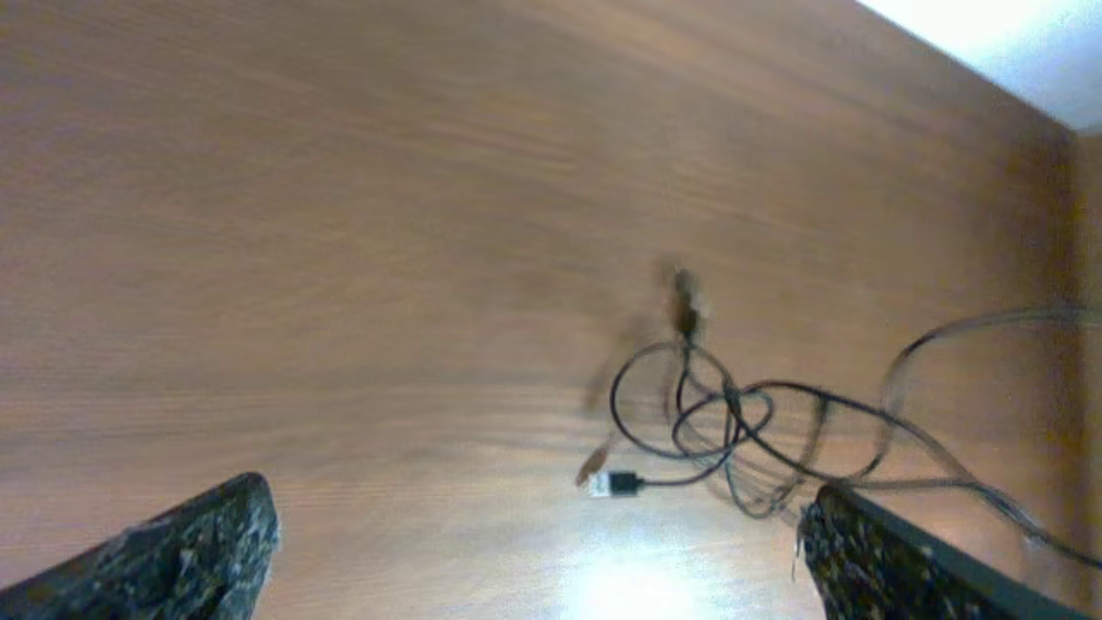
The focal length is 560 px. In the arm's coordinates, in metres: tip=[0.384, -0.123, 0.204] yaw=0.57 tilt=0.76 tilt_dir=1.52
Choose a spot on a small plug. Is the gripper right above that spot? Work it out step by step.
Small plug: pixel (610, 483)
Spot straight below the gripper: (343, 425)
Gap right in the image ≈ 0.164 m
Gap up in the image ≈ -0.040 m
Image right, in the arm's axes = (cos(yaw), sin(yaw)) = (cos(0.57), sin(0.57)) = (0.842, 0.540)
Image up, in the arm's axes = (-sin(yaw), cos(yaw)) = (-0.540, 0.842)
Move = gap right × image right + gap up × image up = 0.164 × (0.842, 0.540) + (-0.040) × (-0.540, 0.842) = (0.160, 0.055) m
Goal = tip + move = (0.384, -0.123) + (0.160, 0.055) = (0.544, -0.068) m
Length of the move = √(0.160² + 0.055²) = 0.169 m
Lined up (within 0.02 m)? 0.169 ≥ 0.02, so no
